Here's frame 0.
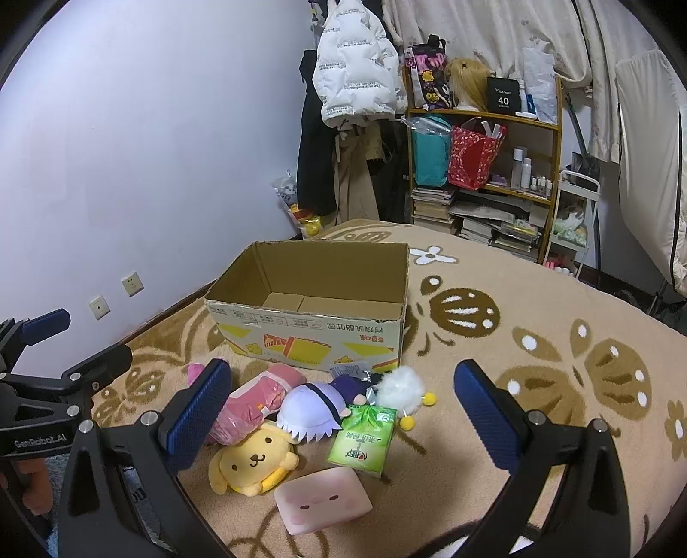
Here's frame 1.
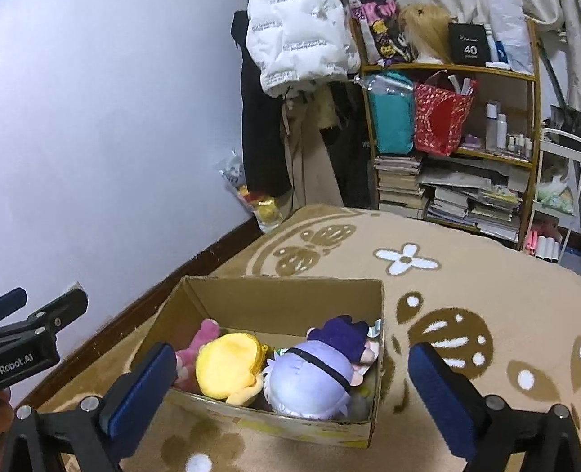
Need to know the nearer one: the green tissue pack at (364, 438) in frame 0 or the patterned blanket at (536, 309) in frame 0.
the green tissue pack
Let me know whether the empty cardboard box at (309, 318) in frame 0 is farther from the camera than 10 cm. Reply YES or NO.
YES
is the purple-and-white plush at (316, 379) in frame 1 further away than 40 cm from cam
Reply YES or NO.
NO
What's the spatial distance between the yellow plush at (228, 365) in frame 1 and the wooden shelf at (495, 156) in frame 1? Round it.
~105 cm
